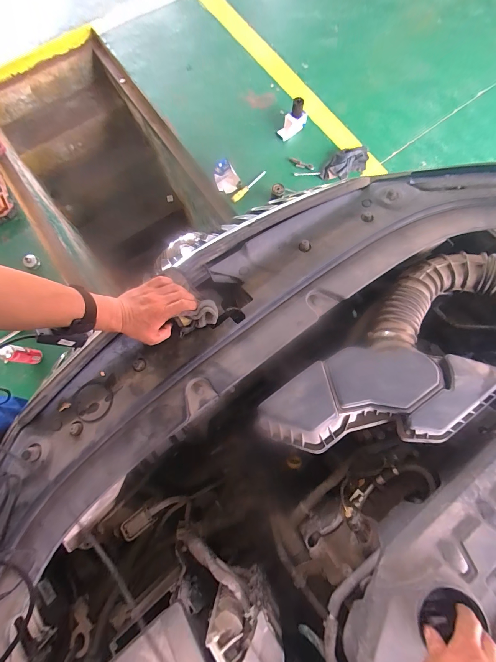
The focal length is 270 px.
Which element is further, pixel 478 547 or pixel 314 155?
pixel 314 155

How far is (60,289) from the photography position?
382 millimetres

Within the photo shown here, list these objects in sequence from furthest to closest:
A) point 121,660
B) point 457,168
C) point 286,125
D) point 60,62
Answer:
point 60,62, point 286,125, point 457,168, point 121,660

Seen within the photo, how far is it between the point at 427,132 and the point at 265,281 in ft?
5.392

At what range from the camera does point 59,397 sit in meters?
0.520

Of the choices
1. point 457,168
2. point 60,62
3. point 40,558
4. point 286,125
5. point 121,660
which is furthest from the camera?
point 60,62

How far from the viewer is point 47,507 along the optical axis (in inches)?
17.84

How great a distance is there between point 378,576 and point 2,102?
2803 mm

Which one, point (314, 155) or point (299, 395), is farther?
point (314, 155)

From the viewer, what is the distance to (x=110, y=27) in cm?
166.8

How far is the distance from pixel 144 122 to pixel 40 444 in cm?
186.9

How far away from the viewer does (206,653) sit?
0.377 meters

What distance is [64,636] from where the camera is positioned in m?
0.506

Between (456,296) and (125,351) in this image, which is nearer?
(125,351)

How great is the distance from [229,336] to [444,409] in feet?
1.254

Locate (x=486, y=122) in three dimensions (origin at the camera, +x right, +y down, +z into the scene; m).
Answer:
(1.315, -1.150, 1.490)

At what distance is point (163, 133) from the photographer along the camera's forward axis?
5.113 feet

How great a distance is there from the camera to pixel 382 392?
453 millimetres

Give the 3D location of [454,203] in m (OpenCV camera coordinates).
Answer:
(0.442, -0.275, 0.581)

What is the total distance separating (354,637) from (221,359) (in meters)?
0.441

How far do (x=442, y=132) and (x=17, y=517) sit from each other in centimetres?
228.2

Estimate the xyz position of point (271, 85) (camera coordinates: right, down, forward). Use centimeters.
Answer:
(13.2, -137.7, 151.6)

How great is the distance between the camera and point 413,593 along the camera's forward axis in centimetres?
36.5
